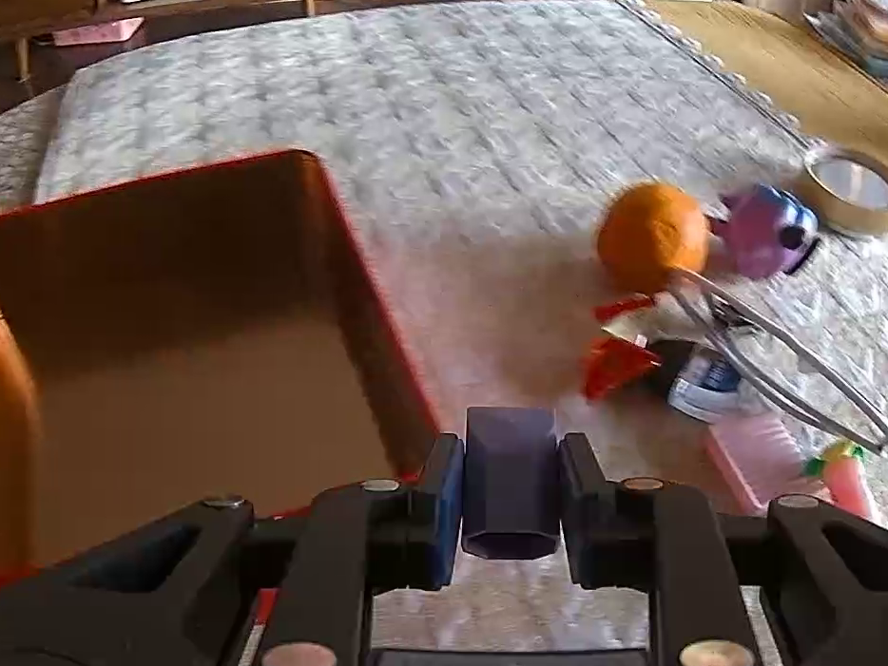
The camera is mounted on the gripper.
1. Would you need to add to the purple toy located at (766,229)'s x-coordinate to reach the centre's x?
No
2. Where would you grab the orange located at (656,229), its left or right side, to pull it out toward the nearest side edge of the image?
Right
